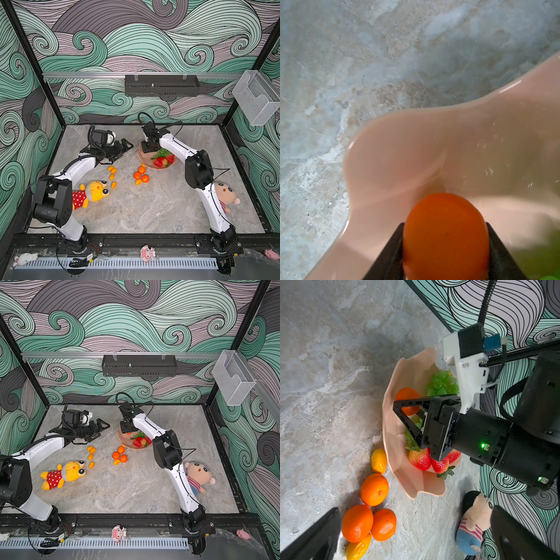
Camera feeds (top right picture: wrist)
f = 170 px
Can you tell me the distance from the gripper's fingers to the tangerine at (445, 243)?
2.5 centimetres
